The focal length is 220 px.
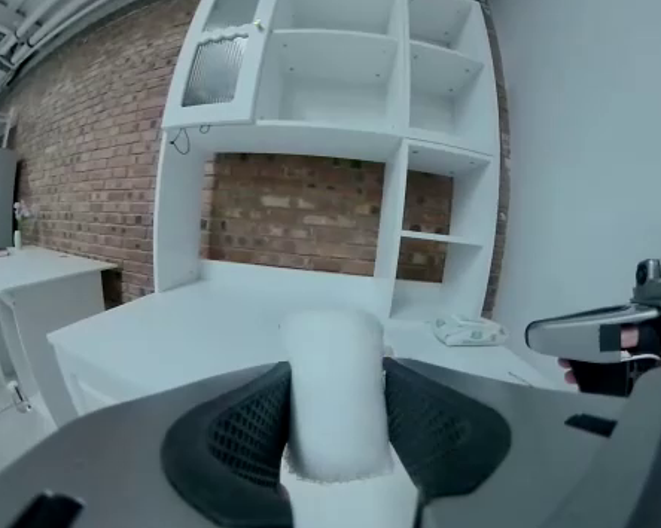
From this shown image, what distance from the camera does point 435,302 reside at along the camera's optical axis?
0.778m

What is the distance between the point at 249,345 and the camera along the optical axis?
0.413 meters

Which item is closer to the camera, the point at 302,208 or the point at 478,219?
the point at 478,219

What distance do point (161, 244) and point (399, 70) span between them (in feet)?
2.844

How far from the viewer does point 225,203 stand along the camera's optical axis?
84.2 centimetres

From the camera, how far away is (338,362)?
0.079 metres

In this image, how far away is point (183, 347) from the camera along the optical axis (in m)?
0.360

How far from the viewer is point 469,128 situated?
0.616m

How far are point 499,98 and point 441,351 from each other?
116.4 cm

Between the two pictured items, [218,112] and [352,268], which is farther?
[352,268]

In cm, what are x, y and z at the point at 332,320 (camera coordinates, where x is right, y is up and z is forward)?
(0.1, -2.3, 8.8)

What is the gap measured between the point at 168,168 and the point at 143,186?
0.484 meters

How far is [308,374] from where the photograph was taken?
0.081 m

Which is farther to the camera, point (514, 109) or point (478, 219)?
point (514, 109)

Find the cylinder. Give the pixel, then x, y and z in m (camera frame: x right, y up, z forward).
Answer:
[334,356], at (0.001, -0.034, 0.080)

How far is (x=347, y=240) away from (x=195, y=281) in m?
0.600

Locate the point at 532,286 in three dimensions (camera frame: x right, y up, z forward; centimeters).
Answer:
(77.9, -9.2, 69.7)

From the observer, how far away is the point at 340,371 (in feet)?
0.256
